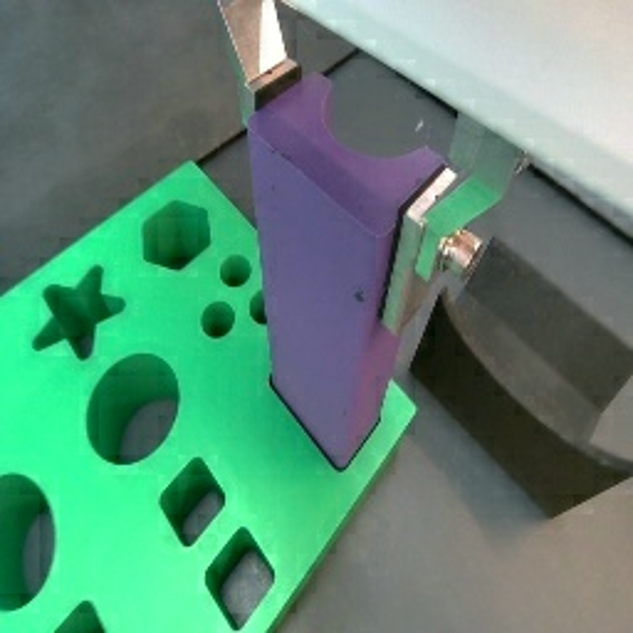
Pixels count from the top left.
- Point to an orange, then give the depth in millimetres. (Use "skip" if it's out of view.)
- skip
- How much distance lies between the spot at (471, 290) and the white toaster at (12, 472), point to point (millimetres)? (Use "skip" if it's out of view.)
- skip
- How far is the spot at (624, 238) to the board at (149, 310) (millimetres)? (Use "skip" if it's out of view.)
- approx. 422 mm
